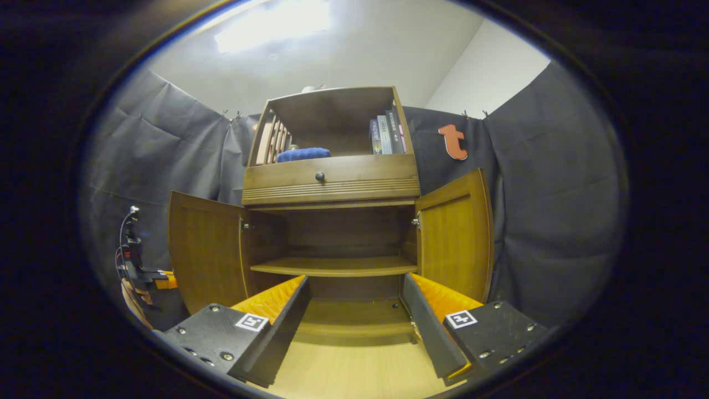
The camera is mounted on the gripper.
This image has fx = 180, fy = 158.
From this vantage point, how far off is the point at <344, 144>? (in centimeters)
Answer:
95 cm
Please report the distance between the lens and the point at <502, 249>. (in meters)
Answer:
0.80 m
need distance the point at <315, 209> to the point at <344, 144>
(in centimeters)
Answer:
61 cm
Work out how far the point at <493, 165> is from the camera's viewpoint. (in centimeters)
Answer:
90 cm
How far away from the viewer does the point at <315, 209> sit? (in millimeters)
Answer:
489 mm
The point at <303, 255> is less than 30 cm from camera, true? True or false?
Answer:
False
